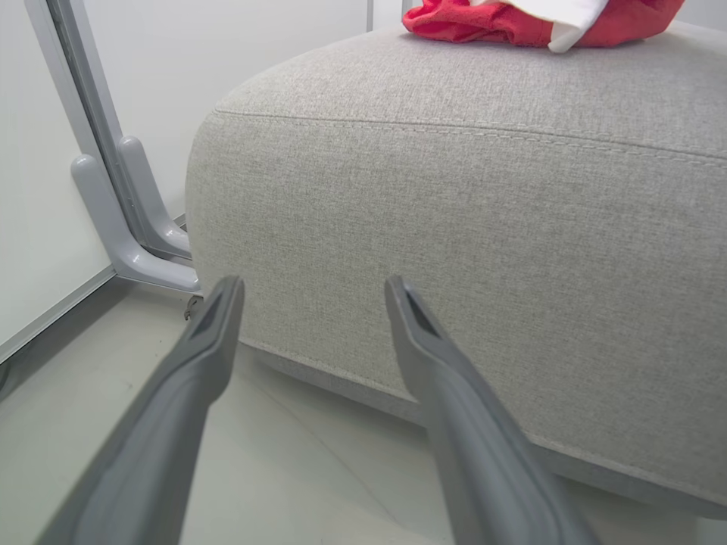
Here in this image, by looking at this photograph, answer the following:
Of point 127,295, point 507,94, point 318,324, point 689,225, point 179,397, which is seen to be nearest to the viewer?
point 179,397

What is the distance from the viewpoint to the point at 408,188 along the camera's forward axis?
0.739 ft

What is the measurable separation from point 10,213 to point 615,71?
1.896 feet

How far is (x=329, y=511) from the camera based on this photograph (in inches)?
14.12

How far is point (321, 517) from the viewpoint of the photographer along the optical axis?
1.161 feet

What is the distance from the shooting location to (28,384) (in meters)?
0.442

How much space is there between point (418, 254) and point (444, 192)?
0.137ft

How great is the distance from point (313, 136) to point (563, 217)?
6.17 inches

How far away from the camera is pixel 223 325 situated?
8.4 cm

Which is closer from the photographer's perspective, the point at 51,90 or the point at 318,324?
the point at 318,324

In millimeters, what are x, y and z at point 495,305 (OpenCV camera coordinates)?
(81, 20, 237)

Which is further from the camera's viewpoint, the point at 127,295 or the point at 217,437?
the point at 127,295

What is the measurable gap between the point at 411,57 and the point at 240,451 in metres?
0.415

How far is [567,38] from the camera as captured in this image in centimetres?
23.9

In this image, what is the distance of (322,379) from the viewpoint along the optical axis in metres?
0.375

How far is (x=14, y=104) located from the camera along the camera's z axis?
1.156ft

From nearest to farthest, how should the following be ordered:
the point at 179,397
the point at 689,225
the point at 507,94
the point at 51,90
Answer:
the point at 179,397 < the point at 689,225 < the point at 507,94 < the point at 51,90

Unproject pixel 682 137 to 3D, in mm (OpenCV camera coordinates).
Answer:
(160, -68, 192)

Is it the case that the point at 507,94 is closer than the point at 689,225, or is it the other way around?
the point at 689,225

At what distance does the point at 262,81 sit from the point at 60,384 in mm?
468

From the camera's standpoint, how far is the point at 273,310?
1.042 feet

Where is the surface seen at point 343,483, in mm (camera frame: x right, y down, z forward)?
(-20, 215, 380)

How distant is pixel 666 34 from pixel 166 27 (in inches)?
24.06
